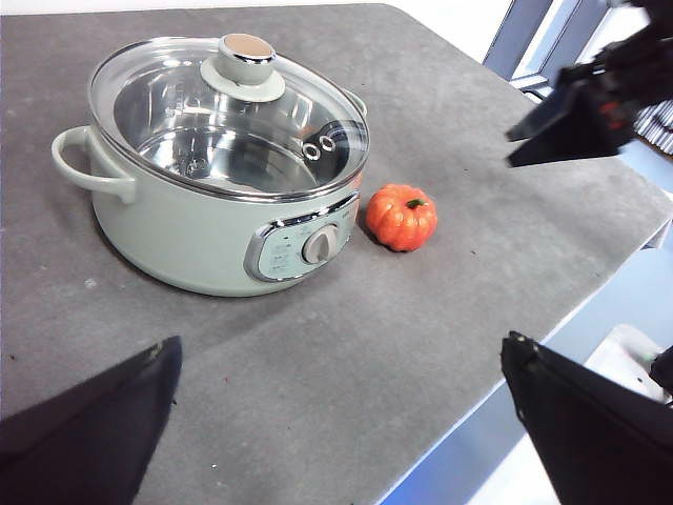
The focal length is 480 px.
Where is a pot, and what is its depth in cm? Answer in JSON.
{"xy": [179, 155], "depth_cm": 47.3}
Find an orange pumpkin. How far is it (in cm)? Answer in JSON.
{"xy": [401, 210], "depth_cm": 53.8}
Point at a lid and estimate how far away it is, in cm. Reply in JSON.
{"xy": [296, 139], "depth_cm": 52.2}
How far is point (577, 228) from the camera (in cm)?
69.7
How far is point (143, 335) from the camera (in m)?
0.41
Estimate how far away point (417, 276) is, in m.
0.54
